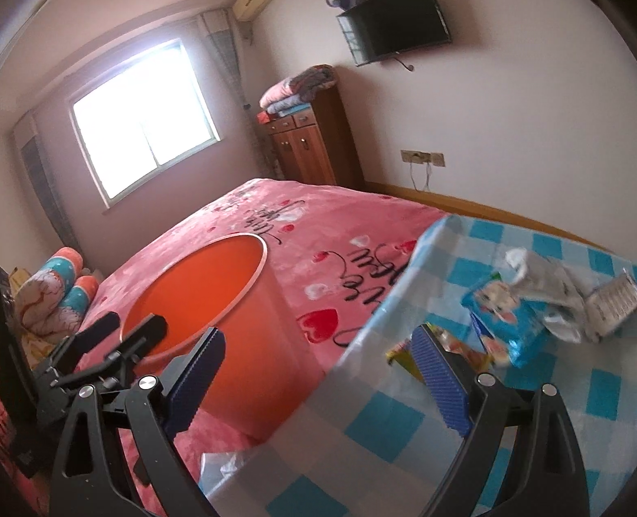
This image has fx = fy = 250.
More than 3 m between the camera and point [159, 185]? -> no
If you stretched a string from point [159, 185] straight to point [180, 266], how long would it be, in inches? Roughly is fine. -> 95 in
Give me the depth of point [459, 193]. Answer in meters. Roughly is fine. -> 1.41 m
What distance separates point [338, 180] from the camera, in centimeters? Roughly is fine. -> 198 cm
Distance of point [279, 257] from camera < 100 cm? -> yes
